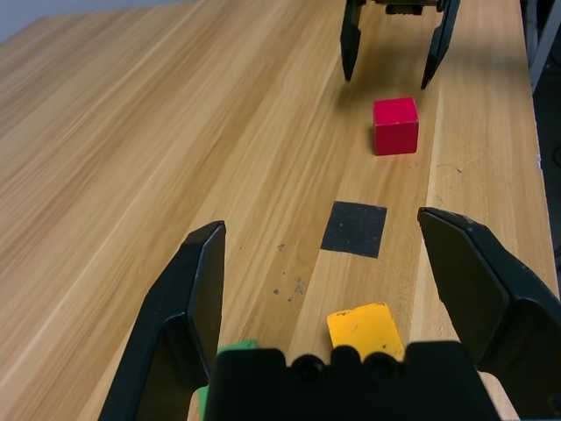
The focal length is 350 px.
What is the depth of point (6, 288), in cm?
34.3
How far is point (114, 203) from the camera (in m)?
0.394
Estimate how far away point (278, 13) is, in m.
0.628
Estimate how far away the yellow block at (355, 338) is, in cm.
21.1
